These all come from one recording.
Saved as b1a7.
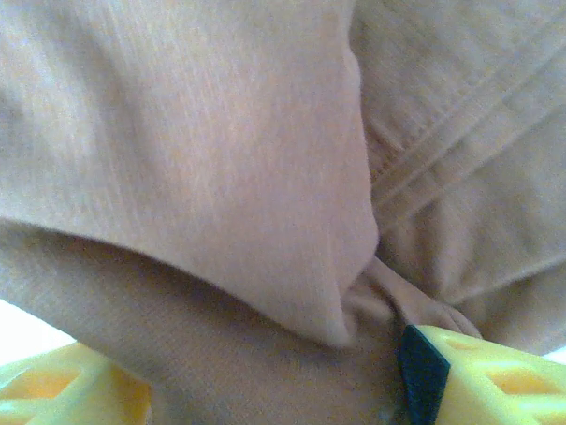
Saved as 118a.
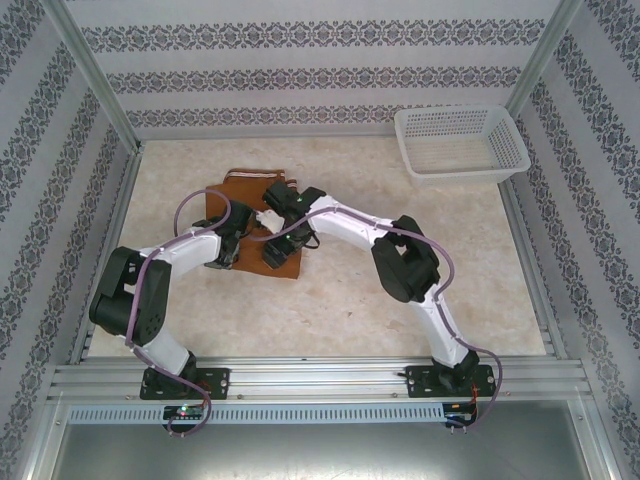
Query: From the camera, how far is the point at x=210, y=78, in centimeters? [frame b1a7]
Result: Approximately 6.8 cm.
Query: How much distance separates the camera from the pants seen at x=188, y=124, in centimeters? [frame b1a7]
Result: About 6.8 cm from the camera.
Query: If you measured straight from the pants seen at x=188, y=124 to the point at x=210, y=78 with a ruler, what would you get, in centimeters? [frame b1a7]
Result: It's about 0.9 cm.
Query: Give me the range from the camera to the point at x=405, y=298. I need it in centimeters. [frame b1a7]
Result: 9.6 cm, roughly.
